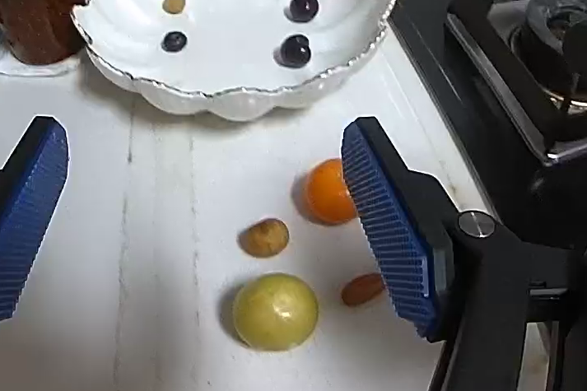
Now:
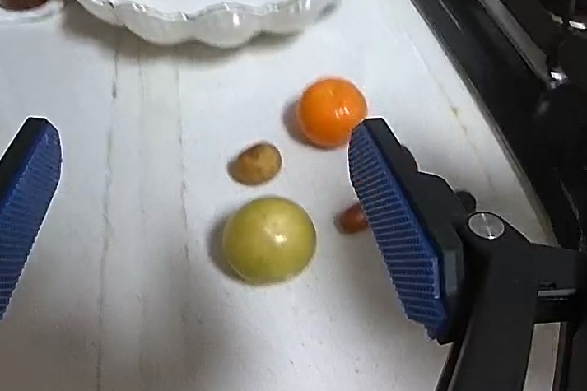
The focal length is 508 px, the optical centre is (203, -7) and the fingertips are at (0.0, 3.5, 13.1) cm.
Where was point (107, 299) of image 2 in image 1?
[122, 358]
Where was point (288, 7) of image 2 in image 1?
[302, 88]
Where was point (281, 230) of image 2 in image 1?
[287, 306]
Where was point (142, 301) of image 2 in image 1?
[154, 361]
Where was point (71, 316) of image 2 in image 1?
[88, 372]
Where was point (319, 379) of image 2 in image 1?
out of view
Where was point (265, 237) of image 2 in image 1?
[272, 312]
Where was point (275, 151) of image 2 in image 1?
[283, 227]
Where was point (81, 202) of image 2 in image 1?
[97, 264]
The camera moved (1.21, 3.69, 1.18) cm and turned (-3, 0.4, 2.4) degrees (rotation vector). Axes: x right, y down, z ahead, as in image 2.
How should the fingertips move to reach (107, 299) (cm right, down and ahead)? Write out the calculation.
In image 1: (122, 358)
Lens distortion: noticeable, but triangulation still works here
Without the rotation = (122, 358) rotated by (3, -0.4, -2.4) degrees = (136, 322)
Parallax in x = 136 - 107 = 29 px
Pixels from centre = 136 - 203 = -67 px
Depth = (focal length * move right - pixels from centre * move ahead) / parallax = (508 * 1.21 - (-67) * 1.18) / 29 = (614.68 - (-79.06)) / 29 = 693.74 / 29 = 23.9 cm
Right of the camera ≈ -5.3 cm
Down from the camera ≈ 16.8 cm
From the fingertips = (right, down, depth) - fingertips = (-5.3, 16.8, 23.9) - (0.0, 3.5, 13.1) = (-5.3, 13.3, 10.8) cm
Between the fingers? no
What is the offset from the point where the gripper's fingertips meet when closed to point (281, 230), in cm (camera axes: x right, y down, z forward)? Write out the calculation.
In image 1: (287, 306)
Lens distortion: too large to triangulate
Depth ≈ 22.4 cm
Right of the camera ≈ 3.7 cm
Down from the camera ≈ 11.5 cm
From the fingertips = (right, down, depth) - fingertips = (3.7, 11.5, 22.4) - (0.0, 3.5, 13.1) = (3.7, 8.0, 9.3) cm
Between the fingers? no
